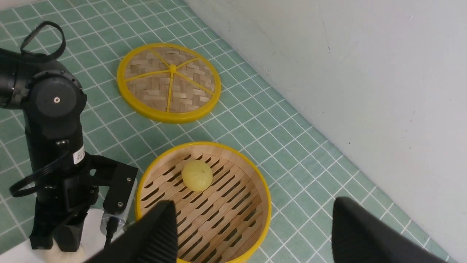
Viewed upside down, would the yellow bun at pixel 197,172 look lower in the photo than the woven lid at pixel 168,77? No
Rotate this image 180 degrees: would the yellow bun at pixel 197,172 then appear lower than the woven lid at pixel 168,77? No
Which word should not go in the gap of 'in real life, the yellow bun at pixel 197,172 is ___ than the woven lid at pixel 168,77', smaller or bigger? Bigger
If the ratio of the length of the woven lid at pixel 168,77 to the length of the yellow bun at pixel 197,172 were reported as less than 1, would that be an error? Yes
